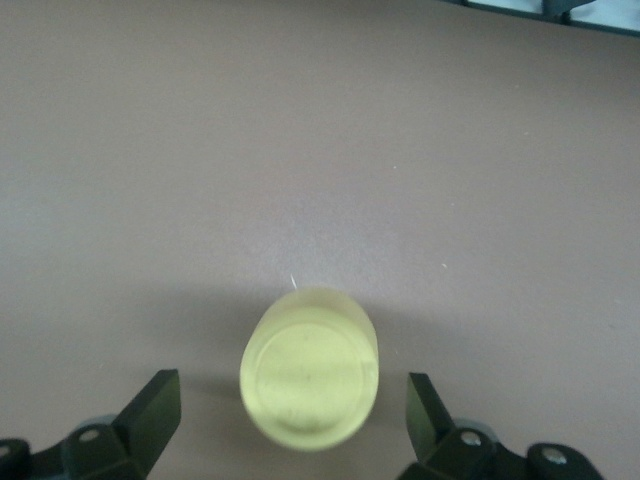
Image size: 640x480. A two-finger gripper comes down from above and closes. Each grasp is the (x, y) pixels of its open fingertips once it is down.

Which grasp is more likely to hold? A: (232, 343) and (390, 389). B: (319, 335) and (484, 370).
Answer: A

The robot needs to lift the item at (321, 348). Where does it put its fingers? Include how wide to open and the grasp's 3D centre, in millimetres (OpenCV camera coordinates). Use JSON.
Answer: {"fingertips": [[229, 345], [393, 382]], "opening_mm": 77, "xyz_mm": [-5, 56, 177]}

